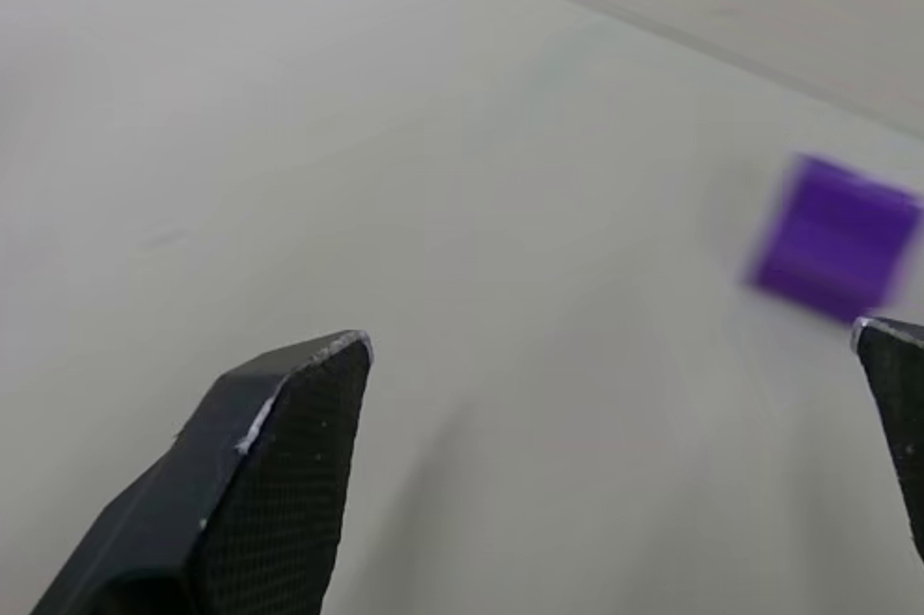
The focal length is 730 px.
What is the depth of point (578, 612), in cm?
11.7
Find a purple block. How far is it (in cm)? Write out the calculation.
Location: (839, 233)
Edge pixels: (811, 309), (867, 177)
Size in pixels = sqrt((867 - 811)^2 + (309 - 177)^2) = 143 px
True size ≈ 3.3 cm
Distance from the camera = focal length * true size / size in pixels = 730 * 3.3 / 143 = 16.8 cm
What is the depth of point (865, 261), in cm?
15.8
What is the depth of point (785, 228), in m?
0.166
